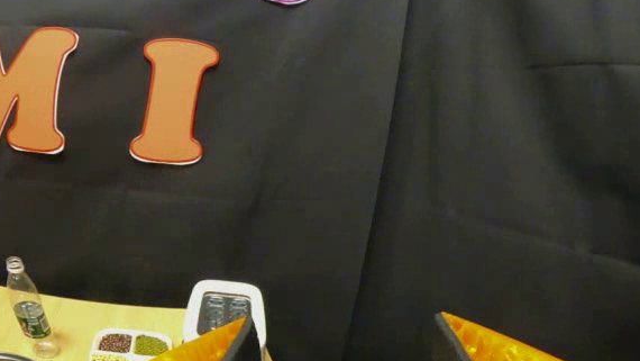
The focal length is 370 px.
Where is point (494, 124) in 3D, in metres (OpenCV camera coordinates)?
(0.376, -0.135, 0.701)

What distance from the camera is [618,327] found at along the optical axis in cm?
39.6

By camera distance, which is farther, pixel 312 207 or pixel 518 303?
pixel 312 207

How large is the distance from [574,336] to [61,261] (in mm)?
1113

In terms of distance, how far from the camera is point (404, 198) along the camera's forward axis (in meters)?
0.928

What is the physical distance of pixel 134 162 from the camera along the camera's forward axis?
0.727 meters

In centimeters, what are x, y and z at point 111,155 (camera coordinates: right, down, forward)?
(-46.5, -5.6, 70.0)

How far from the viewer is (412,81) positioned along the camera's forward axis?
3.039 feet

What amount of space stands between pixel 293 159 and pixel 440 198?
0.374 meters

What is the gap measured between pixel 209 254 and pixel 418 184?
56.6 cm

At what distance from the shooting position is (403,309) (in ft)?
2.922

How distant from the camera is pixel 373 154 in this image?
0.943 metres

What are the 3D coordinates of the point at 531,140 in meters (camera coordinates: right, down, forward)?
(0.418, -0.087, 0.618)

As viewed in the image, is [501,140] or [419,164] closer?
[501,140]

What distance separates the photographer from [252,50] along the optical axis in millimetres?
784

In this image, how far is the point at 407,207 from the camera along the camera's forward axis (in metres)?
0.920

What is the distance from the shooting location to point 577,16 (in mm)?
497

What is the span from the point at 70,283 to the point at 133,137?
45.7 centimetres

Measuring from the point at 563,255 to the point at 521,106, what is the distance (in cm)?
35.2

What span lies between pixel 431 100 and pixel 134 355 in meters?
0.964
